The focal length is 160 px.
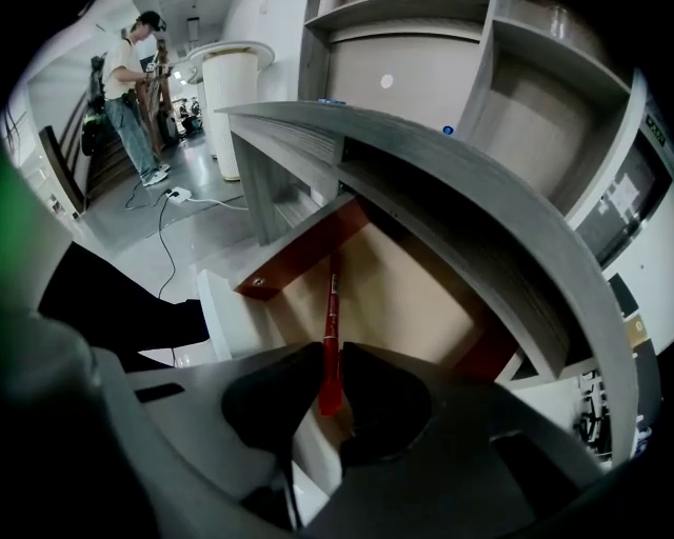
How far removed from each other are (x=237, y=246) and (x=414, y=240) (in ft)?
3.296

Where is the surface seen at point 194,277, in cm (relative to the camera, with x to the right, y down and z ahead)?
(-81.6, 5.9, 73.7)

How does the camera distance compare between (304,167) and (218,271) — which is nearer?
(304,167)

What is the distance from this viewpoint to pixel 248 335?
105mm

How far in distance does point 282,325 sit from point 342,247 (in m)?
0.109

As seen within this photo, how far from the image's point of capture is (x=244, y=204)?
75.8 cm

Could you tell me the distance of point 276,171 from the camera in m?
0.636

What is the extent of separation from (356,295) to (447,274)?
97mm

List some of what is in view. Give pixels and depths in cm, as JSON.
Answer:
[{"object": "drawer", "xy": [305, 250], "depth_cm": 15.1}, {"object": "red pen", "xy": [332, 312], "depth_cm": 12.6}]

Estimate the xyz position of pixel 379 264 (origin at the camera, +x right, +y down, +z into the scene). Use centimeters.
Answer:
(4.6, -0.3, 16.4)

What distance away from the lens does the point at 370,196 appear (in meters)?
0.105

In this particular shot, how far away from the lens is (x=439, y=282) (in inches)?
5.65

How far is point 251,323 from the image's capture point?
0.393 feet

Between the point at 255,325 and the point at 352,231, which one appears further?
the point at 352,231

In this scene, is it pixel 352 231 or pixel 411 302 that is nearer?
pixel 411 302

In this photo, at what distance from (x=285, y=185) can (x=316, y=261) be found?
713 mm

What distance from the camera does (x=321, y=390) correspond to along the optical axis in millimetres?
96

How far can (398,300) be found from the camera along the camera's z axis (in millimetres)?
149
